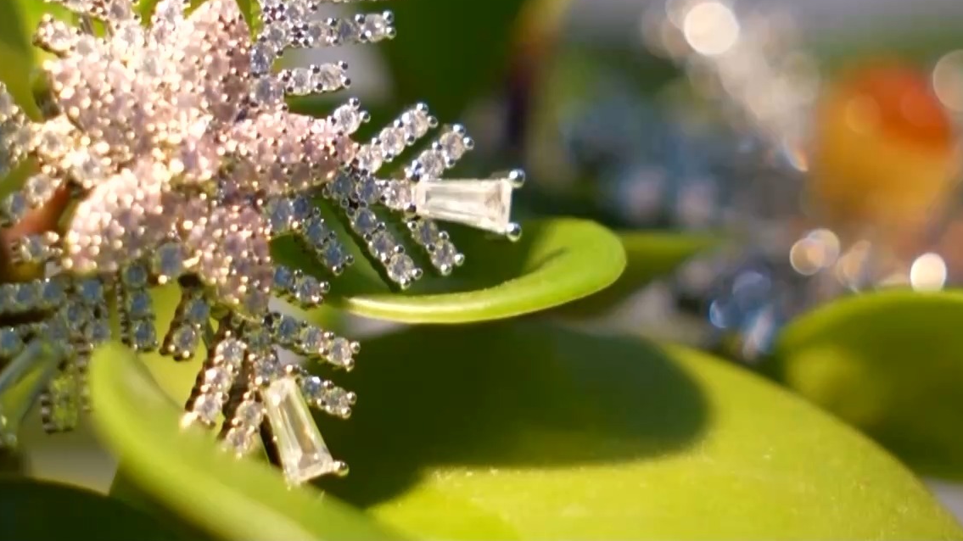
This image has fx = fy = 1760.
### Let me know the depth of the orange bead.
13.9 centimeters

